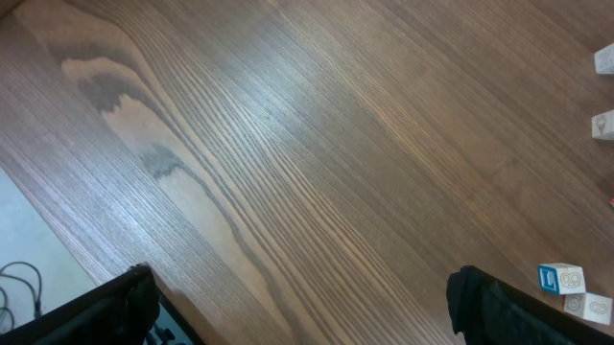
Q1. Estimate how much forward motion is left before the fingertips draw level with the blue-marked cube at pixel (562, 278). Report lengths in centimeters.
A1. Approximately 19.8 centimeters

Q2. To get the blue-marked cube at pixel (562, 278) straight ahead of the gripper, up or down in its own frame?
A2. Down

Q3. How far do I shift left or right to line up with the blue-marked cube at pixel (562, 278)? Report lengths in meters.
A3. Right: 0.296 meters

